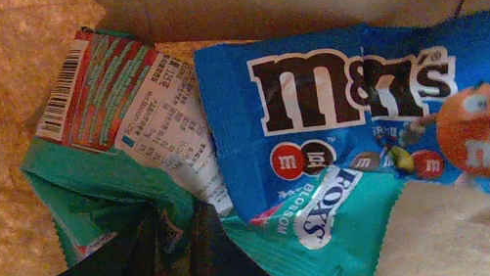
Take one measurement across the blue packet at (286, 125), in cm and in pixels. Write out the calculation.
Real size ≈ 4.7 cm
Opposite edges: (214, 135), (369, 114)
Apparent size = √((369 - 214)² + (135 - 114)²) = 156 px
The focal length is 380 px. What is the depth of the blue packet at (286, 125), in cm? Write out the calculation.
Depth = focal length × real size / apparent size = 380 × 4.7 / 156 = 11.4 cm
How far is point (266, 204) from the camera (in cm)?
12.3
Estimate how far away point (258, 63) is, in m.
0.117
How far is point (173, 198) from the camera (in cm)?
12.2
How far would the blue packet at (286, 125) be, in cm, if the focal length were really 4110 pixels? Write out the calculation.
Depth = focal length × real size / apparent size = 4110 × 4.7 / 156 = 123.8 cm
